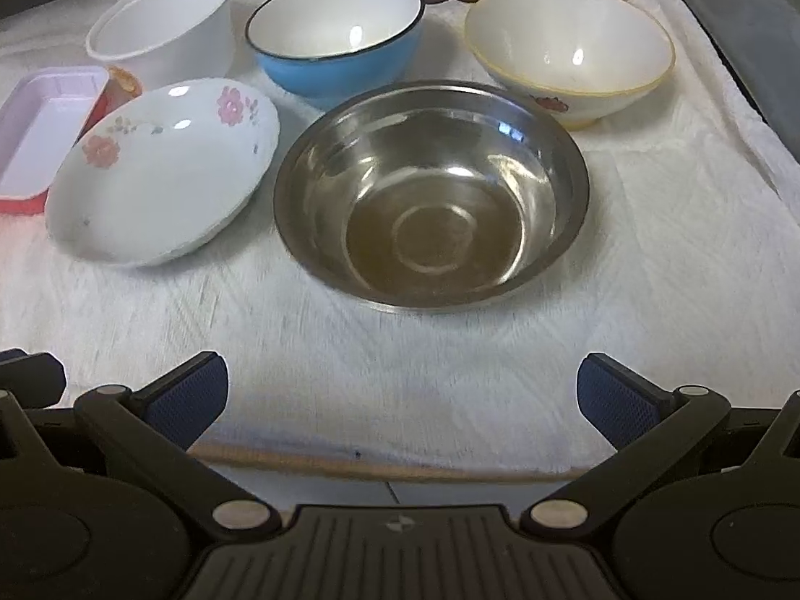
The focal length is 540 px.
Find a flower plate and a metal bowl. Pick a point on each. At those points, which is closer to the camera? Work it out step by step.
Flower plate: pixel (165, 173), depth ~ 38.8 cm
Metal bowl: pixel (431, 194), depth ~ 34.6 cm
Compare the depths: 34.6 < 38.8
Closer: metal bowl
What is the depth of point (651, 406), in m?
0.090
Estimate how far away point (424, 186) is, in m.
0.348
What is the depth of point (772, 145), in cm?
29.2
